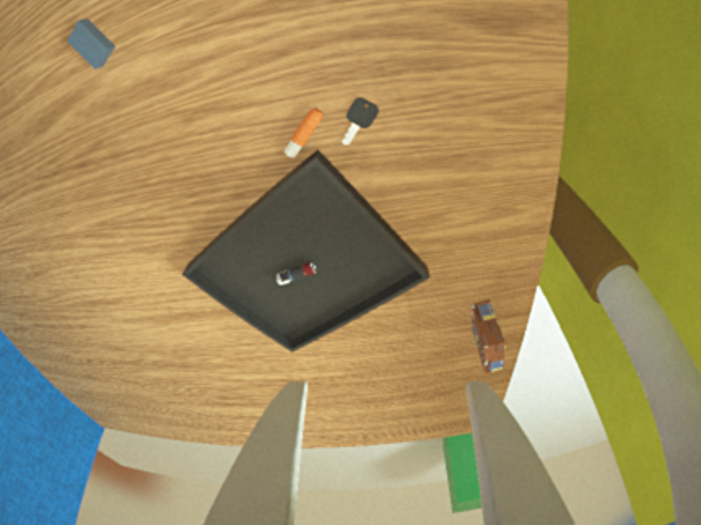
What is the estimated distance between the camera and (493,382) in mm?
622

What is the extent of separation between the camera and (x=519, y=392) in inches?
88.33

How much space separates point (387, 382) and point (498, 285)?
27.2cm

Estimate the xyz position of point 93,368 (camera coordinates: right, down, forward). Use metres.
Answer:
(-0.582, 0.251, 0.645)

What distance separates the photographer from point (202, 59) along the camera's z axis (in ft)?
0.894

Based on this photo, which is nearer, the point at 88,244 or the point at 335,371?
the point at 88,244

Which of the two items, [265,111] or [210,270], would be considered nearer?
[265,111]

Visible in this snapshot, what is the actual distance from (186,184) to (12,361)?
851mm

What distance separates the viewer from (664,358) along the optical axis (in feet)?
0.924

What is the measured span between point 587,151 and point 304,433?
924 millimetres

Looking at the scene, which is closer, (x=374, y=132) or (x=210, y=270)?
(x=374, y=132)

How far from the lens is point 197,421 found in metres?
0.763

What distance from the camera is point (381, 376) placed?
0.591 m

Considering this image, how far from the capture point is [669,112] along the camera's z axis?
14.80 inches

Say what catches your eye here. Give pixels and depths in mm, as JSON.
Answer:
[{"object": "block", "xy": [90, 43], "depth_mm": 236}, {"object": "plug", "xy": [303, 132], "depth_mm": 310}, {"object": "tray", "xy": [303, 239], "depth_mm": 401}, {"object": "key", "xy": [360, 117], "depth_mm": 310}, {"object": "box", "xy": [488, 337], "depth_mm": 424}, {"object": "battery", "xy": [296, 273], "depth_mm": 417}]

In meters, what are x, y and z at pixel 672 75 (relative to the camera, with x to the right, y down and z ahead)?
(0.506, -0.282, 0.339)

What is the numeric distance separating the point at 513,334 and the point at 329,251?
33.1 centimetres

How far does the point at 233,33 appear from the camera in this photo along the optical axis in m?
0.259
